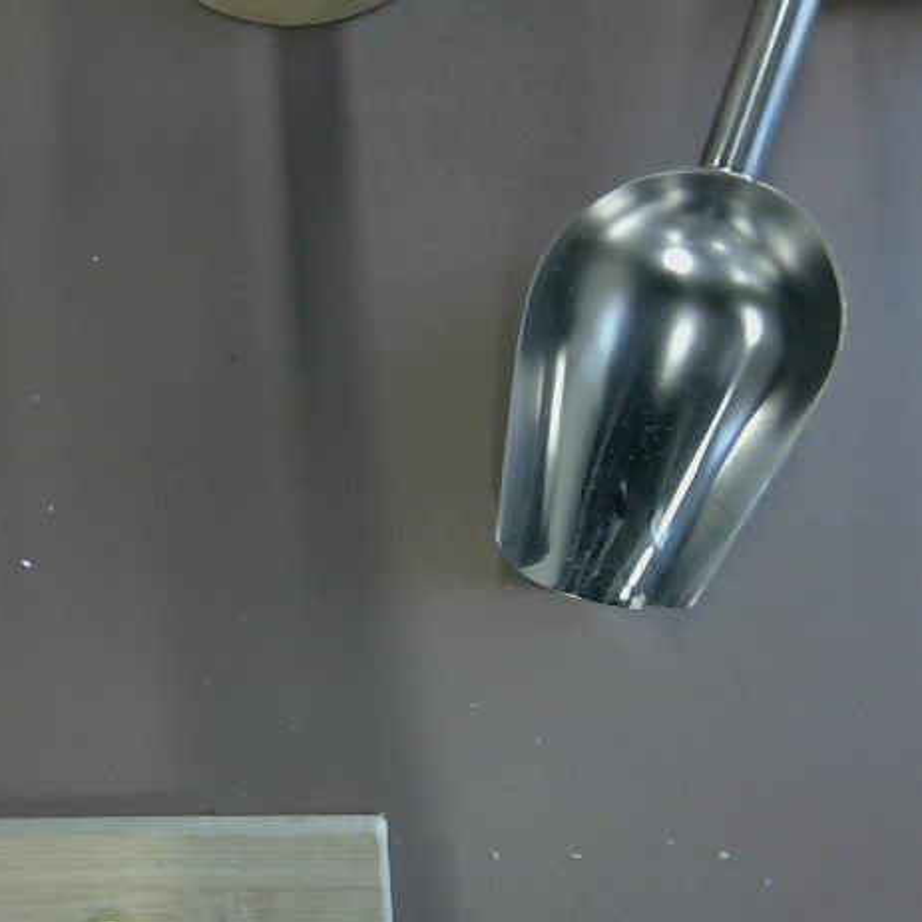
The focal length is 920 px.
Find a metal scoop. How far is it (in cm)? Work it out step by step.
Location: (682, 333)
Edges: (558, 238), (831, 360)
Size in pixels = √((831 − 558)² + (360 − 238)²) = 299 px
True size ≈ 9.3 cm
Depth = focal length × true size ÷ size in pixels = 920 × 9.3 ÷ 299 = 28.6 cm
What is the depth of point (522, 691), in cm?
33.7
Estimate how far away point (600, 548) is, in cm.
31.8
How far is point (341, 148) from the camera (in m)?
0.340
